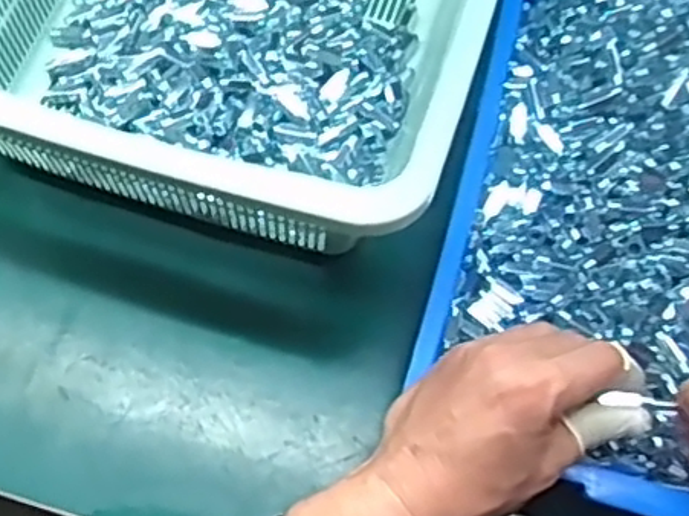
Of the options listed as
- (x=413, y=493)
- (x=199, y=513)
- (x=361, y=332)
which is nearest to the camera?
(x=413, y=493)

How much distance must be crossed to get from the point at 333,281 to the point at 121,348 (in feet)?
0.449

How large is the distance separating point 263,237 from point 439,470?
202mm

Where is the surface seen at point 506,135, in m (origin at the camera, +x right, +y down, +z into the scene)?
(0.103, -0.079, 0.580)

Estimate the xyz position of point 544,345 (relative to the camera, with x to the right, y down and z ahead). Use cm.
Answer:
(9.6, 4.3, 43.3)

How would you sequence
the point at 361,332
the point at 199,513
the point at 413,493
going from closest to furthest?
1. the point at 413,493
2. the point at 199,513
3. the point at 361,332

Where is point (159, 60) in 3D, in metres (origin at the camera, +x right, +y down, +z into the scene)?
(-0.123, -0.130, 0.572)

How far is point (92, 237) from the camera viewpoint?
1.789 feet

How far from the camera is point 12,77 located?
1.892 ft

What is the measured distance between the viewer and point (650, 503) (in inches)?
18.19

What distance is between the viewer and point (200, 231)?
1.800ft

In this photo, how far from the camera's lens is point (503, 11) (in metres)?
0.615

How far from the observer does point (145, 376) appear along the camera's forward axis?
505 mm

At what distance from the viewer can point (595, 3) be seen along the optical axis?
616 mm

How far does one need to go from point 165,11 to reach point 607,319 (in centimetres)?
34.8

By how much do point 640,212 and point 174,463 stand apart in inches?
12.47

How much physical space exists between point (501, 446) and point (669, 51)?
1.002ft

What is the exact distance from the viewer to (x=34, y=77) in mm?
584

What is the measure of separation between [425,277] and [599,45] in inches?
7.75

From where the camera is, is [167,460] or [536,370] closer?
[536,370]

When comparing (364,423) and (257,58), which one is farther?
(257,58)

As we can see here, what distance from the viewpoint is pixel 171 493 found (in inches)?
18.83

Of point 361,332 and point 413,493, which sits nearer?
point 413,493
